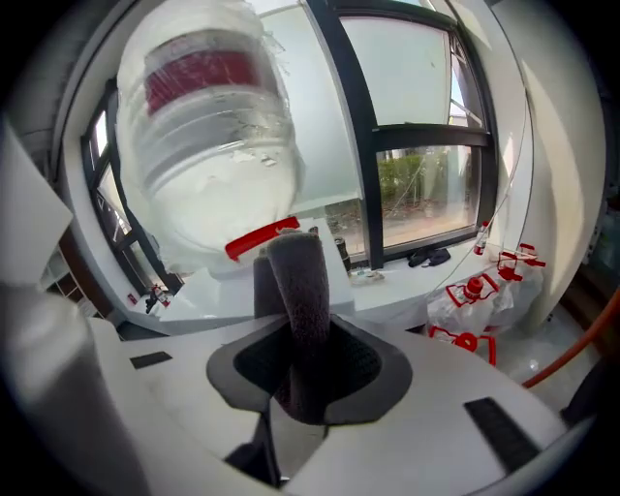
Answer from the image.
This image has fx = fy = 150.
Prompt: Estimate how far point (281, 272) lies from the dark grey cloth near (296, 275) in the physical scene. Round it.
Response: 1 centimeter.

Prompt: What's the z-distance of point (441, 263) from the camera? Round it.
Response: 67 centimeters.

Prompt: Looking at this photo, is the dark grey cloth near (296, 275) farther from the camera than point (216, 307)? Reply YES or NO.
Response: NO.

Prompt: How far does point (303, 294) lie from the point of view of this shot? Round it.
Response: 9 centimeters.

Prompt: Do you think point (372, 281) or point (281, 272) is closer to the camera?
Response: Point (281, 272).

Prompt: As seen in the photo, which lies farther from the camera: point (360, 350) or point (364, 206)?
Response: Point (364, 206).

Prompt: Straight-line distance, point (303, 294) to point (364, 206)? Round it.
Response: 69 centimeters.

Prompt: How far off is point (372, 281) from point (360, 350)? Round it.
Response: 75 centimeters.

